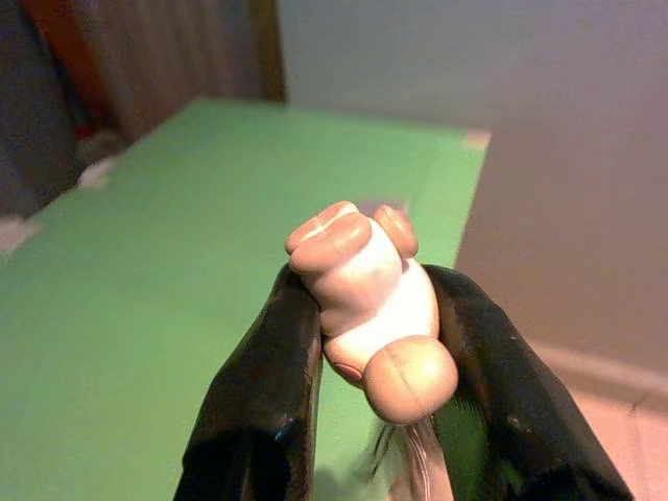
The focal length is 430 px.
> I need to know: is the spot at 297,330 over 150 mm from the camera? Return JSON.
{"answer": false}
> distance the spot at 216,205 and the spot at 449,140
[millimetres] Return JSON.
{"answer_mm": 288}
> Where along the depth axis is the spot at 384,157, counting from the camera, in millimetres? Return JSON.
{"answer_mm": 503}
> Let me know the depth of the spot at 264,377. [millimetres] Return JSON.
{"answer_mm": 61}
